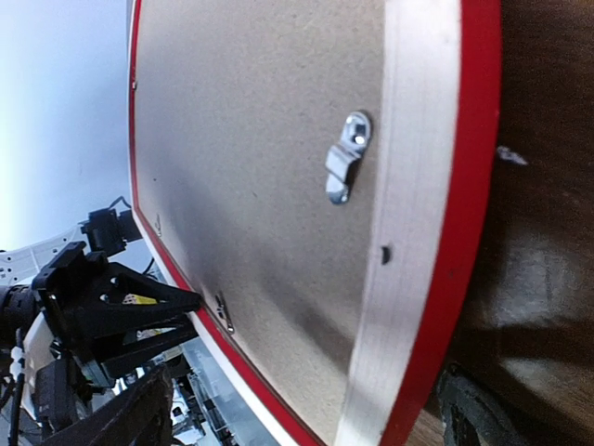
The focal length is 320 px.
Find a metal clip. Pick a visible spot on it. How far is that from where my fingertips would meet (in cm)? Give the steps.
Where the fingertips would meet: pixel (306, 389), depth ~ 9.2 cm
Metal clip: pixel (343, 157), depth ~ 8.8 cm
Forward = object depth - fingertip depth = 8.8 - 9.2 = -0.4 cm
Right of the fingertips ~ 1.0 cm
Down from the fingertips ~ -7.3 cm
Distance = sqrt(forward**2 + right**2 + down**2) = sqrt((-0.4)**2 + 1.0**2 + (-7.3)**2) = 7.4 cm
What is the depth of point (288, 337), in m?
0.13
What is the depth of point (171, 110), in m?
0.20
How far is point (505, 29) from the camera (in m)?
0.06
